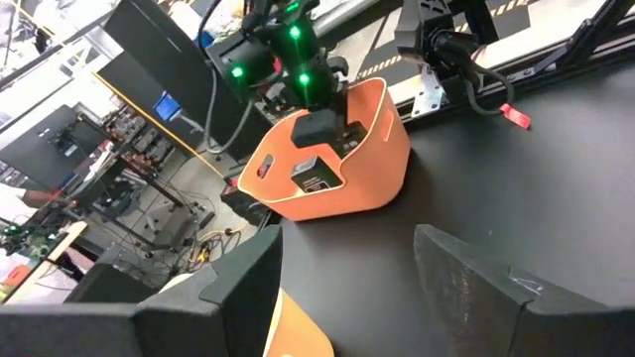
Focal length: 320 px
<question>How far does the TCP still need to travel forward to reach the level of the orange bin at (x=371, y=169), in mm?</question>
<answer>About 303 millimetres.</answer>
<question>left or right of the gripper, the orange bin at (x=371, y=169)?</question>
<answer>Easy: right.</answer>
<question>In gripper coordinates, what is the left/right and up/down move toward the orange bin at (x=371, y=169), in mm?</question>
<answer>Go 55 millimetres to the right and 72 millimetres down.</answer>
